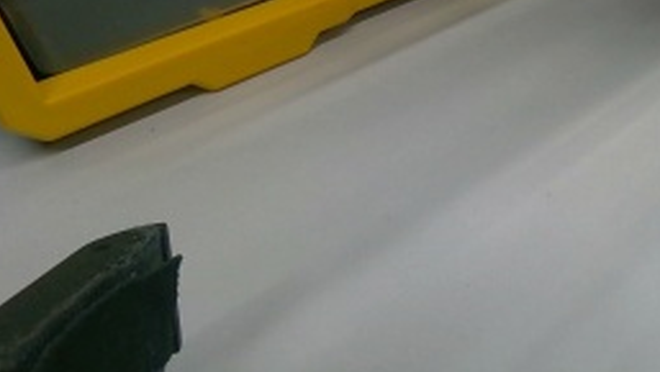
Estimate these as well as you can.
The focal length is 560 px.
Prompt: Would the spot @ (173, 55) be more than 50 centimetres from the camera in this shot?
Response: No.

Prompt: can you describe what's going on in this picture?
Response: a dark gripper finger pokes in from the lower left over a plain, pale surface. at the top left there's part of an object with a chunky yellow frame around a dark grey panel, and the rest of the surface looks empty apart from some soft shadows.

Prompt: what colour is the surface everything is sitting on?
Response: it's a pale greyish white.

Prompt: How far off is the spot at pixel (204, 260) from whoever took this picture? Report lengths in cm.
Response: 18.9 centimetres.

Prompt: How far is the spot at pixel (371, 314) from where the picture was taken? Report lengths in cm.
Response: 16.9 centimetres.

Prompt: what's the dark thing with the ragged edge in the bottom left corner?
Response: it looks like the tip of the gripper's own finger.

